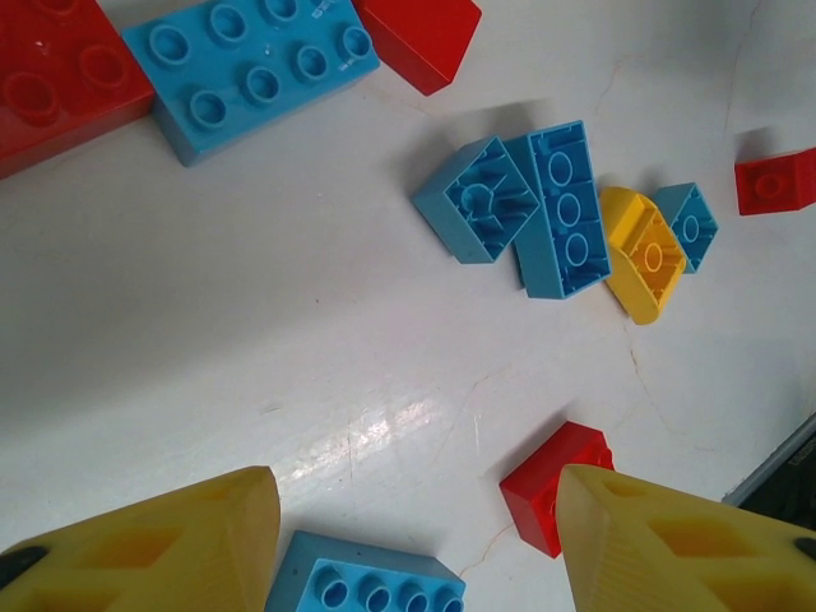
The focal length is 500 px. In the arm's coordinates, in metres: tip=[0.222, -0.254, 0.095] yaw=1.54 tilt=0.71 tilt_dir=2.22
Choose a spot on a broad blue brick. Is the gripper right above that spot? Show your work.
Broad blue brick: pixel (233, 64)
Spot straight below the gripper: (279, 412)
Error right in the image ≈ -0.017 m
Error up in the image ≈ 0.098 m
Image right, in the arm's axes = (cos(yaw), sin(yaw)) = (cos(1.54), sin(1.54)) = (0.031, 1.000)
Image up, in the arm's axes = (-sin(yaw), cos(yaw)) = (-1.000, 0.031)
Move = error right × image right + error up × image up = -0.017 × (0.031, 1.000) + 0.098 × (-1.000, 0.031) = (-0.099, -0.014) m
Target = tip + move = (0.222, -0.254) + (-0.099, -0.014) = (0.123, -0.268) m
Distance to move = √((-0.099)² + (-0.014)²) = 0.100 m
Lined up (within 0.02 m)? 0.100 ≥ 0.02, so no
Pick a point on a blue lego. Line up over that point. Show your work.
Blue lego: pixel (562, 254)
Spot straight below the gripper: (279, 412)
Error right in the image ≈ 0.105 m
Error up in the image ≈ 0.051 m
Image right, in the arm's axes = (cos(yaw), sin(yaw)) = (cos(1.54), sin(1.54)) = (0.031, 1.000)
Image up, in the arm's axes = (-sin(yaw), cos(yaw)) = (-1.000, 0.031)
Move = error right × image right + error up × image up = 0.105 × (0.031, 1.000) + 0.051 × (-1.000, 0.031) = (-0.048, 0.107) m
Target = tip + move = (0.222, -0.254) + (-0.048, 0.107) = (0.174, -0.147) m
Distance to move = √((-0.048)² + 0.107²) = 0.117 m
Already lined up (within 0.02 m)? 0.117 ≥ 0.02, so no
